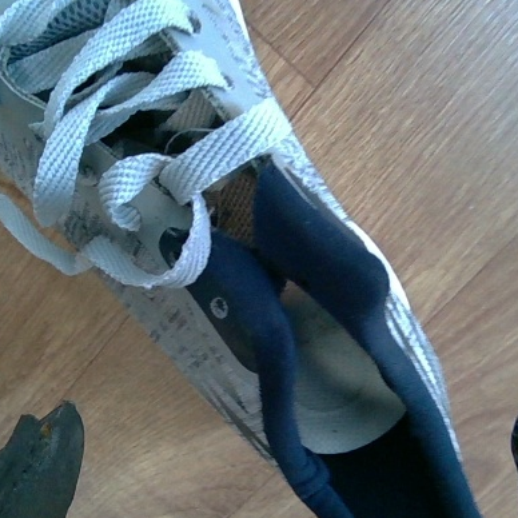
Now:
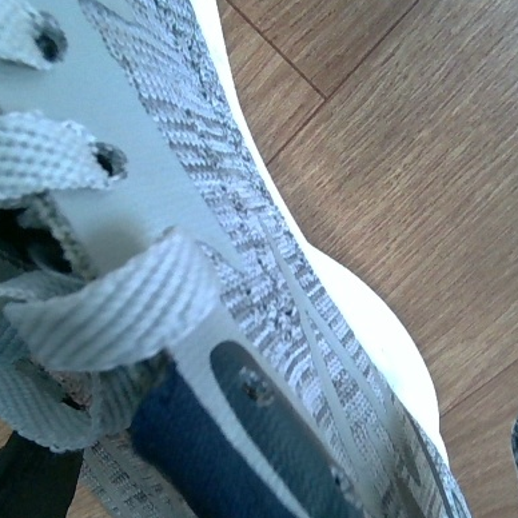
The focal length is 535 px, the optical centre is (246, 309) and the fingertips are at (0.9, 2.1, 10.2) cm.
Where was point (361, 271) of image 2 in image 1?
[348, 213]
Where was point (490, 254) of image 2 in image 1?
[439, 198]
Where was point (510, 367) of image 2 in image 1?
[463, 289]
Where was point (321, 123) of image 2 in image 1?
[312, 105]
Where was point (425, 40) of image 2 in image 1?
[379, 45]
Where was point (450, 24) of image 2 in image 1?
[396, 34]
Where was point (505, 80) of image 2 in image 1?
[435, 71]
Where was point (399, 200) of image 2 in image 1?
[371, 159]
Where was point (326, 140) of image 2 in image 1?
[317, 117]
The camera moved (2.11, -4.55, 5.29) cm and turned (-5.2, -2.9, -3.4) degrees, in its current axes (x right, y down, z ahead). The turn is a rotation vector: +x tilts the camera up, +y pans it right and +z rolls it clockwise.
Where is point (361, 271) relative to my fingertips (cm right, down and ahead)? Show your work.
Same point in image 1: (348, 213)
Lens distortion: small
Without the rotation = (348, 213) rotated by (5.2, 2.9, 3.4) degrees = (386, 168)
Shift in y = 168 − 271 = -103 px
Pixels from centre = 168 − 309 = -141 px
Depth = (focal length × move down − pixels from centre × move ahead) ÷ shift = (535 × (-4.55) − (-141) × 5.29) ÷ (-103) = (-2434.25 − (-745.89)) ÷ (-103) = -1688.36 ÷ (-103) = 16.4 cm
Right of the camera = (x − centre x) × depth ÷ focal length = (361 − 246) × 16.4 ÷ 535 = 3.5 cm
Down from the camera = (y − centre y) × depth ÷ focal length = (271 − 309) × 16.4 ÷ 535 = -1.2 cm
From the fingertips = (right, down, depth) − fingertips = (3.5, -1.2, 16.4) − (0.9, 2.1, 10.2) = (2.6, -3.3, 6.2) cm
Between the fingers? no
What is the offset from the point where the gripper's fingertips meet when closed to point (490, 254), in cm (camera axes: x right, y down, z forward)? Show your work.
Same point in image 1: (439, 198)
Lens distortion: small
Without the rotation = (439, 198) rotated by (5.2, 2.9, 3.4) degrees = (483, 157)
Shift in y = 157 − 254 = -97 px
Pixels from centre = 157 − 309 = -152 px
Depth = (focal length × move down − pixels from centre × move ahead) ÷ shift = (535 × (-4.55) − (-152) × 5.29) ÷ (-97) = (-2434.25 − (-804.08)) ÷ (-97) = -1630.17 ÷ (-97) = 16.8 cm
Right of the camera = (x − centre x) × depth ÷ focal length = (490 − 246) × 16.8 ÷ 535 = 7.7 cm
Down from the camera = (y − centre y) × depth ÷ focal length = (254 − 309) × 16.8 ÷ 535 = -1.7 cm
From the fingertips = (right, down, depth) − fingertips = (7.7, -1.7, 16.8) − (0.9, 2.1, 10.2) = (6.8, -3.8, 6.6) cm
Between the fingers? no
